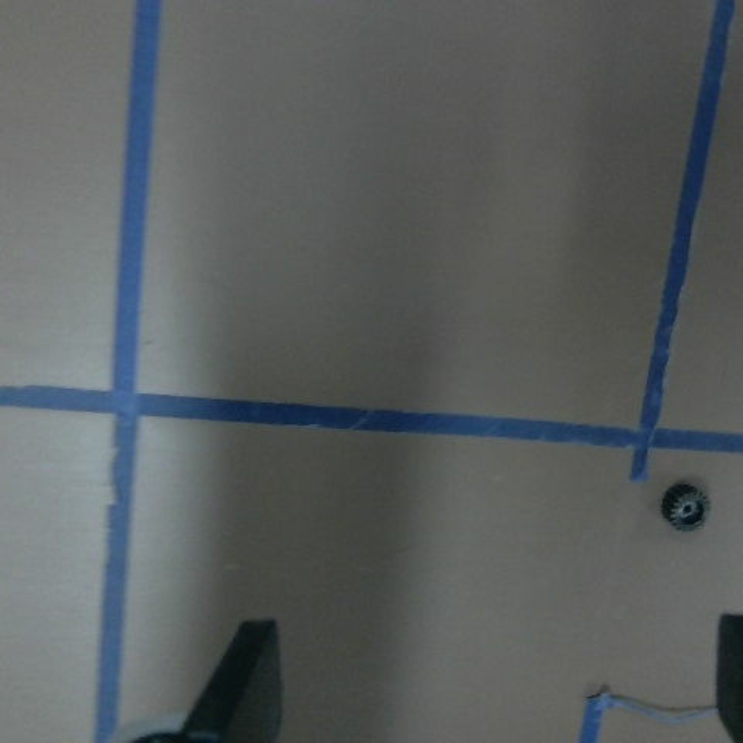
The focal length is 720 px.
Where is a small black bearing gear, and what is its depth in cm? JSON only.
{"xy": [686, 506], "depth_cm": 36.4}
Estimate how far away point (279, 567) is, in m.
0.342
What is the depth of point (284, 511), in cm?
33.8
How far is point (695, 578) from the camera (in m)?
0.377
